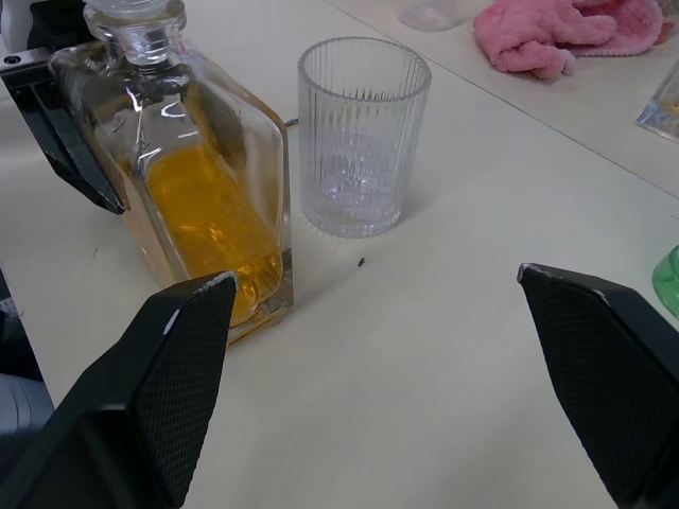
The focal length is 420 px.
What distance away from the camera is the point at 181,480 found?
2.67 inches

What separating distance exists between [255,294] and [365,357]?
0.063 m

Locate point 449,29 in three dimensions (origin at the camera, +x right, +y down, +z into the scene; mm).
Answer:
(122, -250, 471)

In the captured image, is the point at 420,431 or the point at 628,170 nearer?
the point at 420,431

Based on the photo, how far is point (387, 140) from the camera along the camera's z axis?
0.687ft

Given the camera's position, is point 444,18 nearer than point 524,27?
No

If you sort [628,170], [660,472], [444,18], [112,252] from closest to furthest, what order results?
[660,472], [112,252], [628,170], [444,18]

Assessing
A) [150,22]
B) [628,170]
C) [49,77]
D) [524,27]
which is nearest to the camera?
[150,22]

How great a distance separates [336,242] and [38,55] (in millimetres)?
169

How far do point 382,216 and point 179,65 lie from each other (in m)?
0.142

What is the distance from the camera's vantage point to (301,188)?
267 mm

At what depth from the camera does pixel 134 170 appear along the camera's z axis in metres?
0.142

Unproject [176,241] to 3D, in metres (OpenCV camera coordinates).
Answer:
(-0.062, -0.003, 0.158)

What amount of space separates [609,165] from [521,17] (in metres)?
0.184

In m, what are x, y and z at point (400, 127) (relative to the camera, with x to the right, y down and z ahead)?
(0.029, -0.060, 0.207)

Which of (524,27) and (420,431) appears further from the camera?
(524,27)

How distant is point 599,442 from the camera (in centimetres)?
7.4

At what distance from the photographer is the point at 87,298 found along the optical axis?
0.711 ft

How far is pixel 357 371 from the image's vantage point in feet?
0.663

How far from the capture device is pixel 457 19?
1.600ft

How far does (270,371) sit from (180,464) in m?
0.133

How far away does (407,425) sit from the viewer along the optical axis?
0.186 metres

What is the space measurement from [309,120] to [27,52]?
0.126 metres
